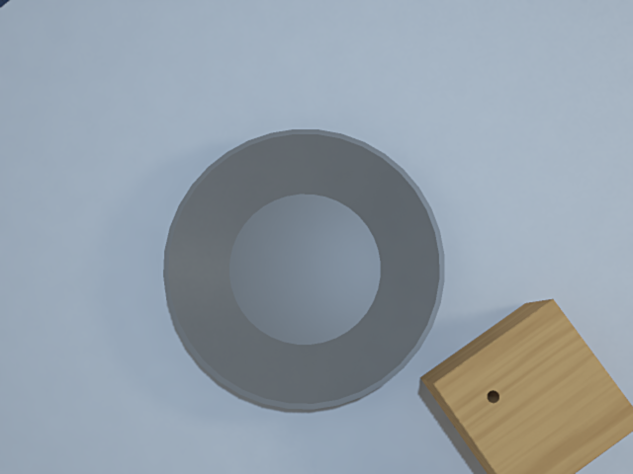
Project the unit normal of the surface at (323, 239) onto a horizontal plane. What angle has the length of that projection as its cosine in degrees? around 90°
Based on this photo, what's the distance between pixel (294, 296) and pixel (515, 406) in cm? around 14 centimeters
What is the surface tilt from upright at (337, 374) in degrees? around 57°
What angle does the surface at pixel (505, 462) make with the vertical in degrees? around 90°
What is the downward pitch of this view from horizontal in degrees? around 82°
